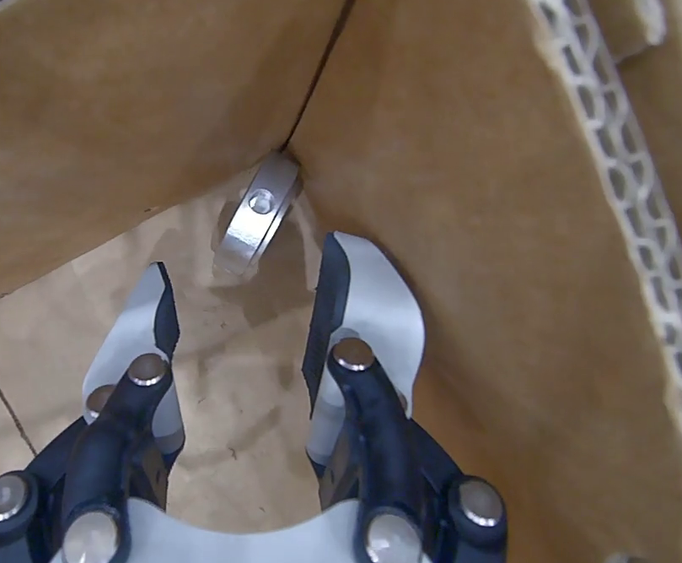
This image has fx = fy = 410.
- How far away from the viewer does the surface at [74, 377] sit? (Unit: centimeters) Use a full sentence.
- The camera is separated from the surface at [74, 377] by 18.2 centimeters.
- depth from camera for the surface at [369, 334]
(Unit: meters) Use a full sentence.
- The surface at [369, 334] appears at a camera distance of 0.099 meters.
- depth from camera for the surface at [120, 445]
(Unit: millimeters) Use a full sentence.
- The surface at [120, 445] has a depth from the camera of 67 millimeters.
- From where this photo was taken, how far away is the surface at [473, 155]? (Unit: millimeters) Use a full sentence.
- The distance between the lens and the surface at [473, 155] is 64 millimeters.
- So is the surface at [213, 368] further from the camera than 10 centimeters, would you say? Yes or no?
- Yes.
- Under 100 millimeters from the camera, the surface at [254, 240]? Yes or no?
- No.
